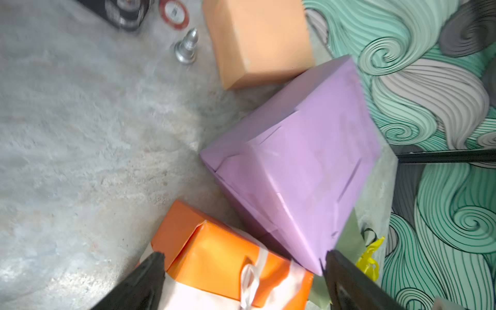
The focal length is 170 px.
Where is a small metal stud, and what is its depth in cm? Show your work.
Position in the image: (186, 50)
Edge pixels: (183, 63), (187, 32)
Span in the image = sqrt((187 - 183)**2 + (63 - 32)**2) = 31 px
Physical span ~ 4.0 cm
Distance = focal length * physical span / span in the image = 170 * 4.0 / 31 = 21.9 cm
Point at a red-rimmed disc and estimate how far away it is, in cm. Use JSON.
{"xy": [173, 12], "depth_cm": 24.6}
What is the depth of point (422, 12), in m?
0.372
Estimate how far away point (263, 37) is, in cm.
25.7
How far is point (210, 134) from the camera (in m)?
0.269
